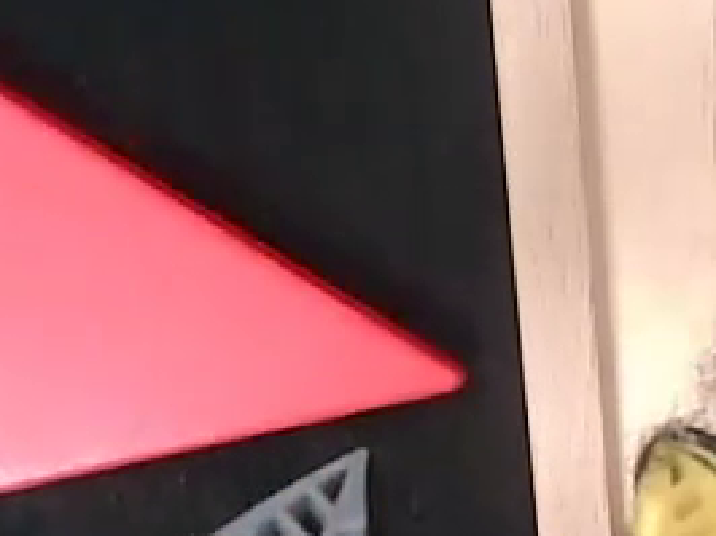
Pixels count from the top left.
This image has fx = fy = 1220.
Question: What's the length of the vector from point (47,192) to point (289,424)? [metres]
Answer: 0.043 meters

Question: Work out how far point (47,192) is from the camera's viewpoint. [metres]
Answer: 0.160 meters

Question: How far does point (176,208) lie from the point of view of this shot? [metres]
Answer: 0.159 meters

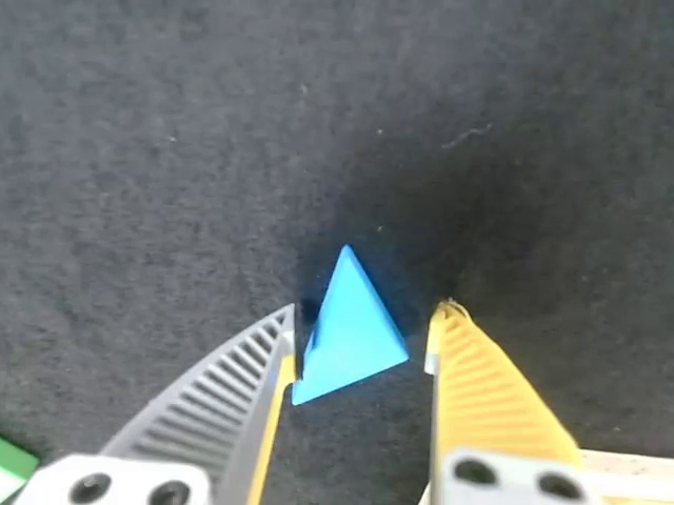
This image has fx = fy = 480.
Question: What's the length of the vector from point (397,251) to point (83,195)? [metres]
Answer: 0.072 meters

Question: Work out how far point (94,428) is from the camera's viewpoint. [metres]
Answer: 0.138 meters

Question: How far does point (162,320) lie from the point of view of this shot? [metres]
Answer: 0.122 meters

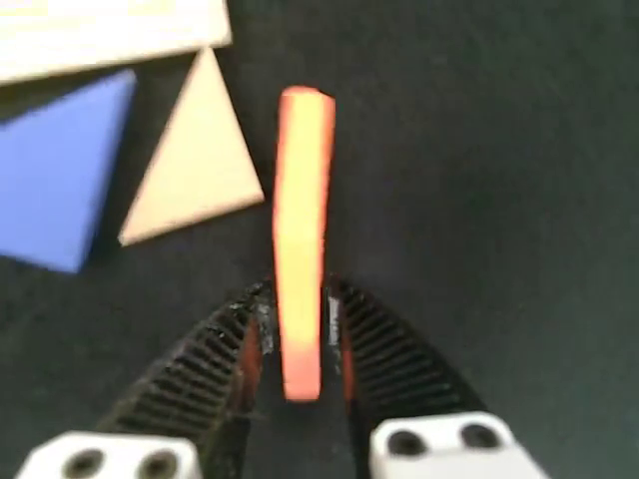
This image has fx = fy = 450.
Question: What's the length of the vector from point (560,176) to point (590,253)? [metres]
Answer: 0.032 meters

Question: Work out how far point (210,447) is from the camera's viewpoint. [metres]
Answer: 0.077 meters

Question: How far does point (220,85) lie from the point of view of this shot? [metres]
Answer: 0.103 meters

